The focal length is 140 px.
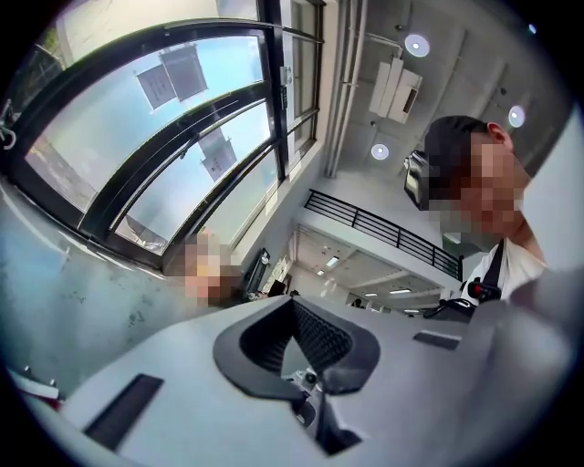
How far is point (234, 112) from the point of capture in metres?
1.08

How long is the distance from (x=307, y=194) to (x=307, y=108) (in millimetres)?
2343

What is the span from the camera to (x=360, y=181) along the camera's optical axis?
13.478ft

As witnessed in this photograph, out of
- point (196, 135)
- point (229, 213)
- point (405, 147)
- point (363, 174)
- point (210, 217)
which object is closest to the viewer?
point (196, 135)

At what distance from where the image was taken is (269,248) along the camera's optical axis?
9.754 ft

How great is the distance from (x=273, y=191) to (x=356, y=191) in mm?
2795

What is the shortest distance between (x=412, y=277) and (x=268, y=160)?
15.410 ft

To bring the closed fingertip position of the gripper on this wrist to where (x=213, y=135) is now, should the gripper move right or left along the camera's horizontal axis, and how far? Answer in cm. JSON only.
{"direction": "left", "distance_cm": 72.4}

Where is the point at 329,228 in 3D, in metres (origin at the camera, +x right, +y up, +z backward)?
(1.047, 0.121, -3.431)

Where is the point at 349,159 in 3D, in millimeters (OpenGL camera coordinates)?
(2044, 2486, -4067)

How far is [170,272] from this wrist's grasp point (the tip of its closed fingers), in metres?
1.64

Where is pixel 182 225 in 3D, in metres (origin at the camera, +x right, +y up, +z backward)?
(-1.076, 0.076, -1.187)

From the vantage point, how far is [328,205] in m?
3.86

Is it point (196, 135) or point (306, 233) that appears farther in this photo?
point (306, 233)

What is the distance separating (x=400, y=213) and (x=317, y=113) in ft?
12.13

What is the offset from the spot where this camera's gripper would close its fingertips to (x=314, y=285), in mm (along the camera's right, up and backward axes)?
(1161, -2329, -5926)

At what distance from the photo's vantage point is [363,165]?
3.98 m

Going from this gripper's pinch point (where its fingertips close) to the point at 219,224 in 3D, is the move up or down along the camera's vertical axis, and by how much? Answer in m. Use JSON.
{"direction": "up", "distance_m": 0.168}

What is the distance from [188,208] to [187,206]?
2.4 cm

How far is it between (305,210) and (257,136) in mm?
2395

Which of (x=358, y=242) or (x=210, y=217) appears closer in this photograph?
(x=210, y=217)

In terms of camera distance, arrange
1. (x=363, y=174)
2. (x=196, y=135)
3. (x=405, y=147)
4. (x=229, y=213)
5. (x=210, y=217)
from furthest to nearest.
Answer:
(x=363, y=174)
(x=405, y=147)
(x=229, y=213)
(x=210, y=217)
(x=196, y=135)

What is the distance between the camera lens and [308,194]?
13.254ft

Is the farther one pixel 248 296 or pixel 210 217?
pixel 248 296

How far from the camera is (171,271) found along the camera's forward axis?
1145mm

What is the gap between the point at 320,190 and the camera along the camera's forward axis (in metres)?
4.10

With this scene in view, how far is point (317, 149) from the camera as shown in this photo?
3359mm
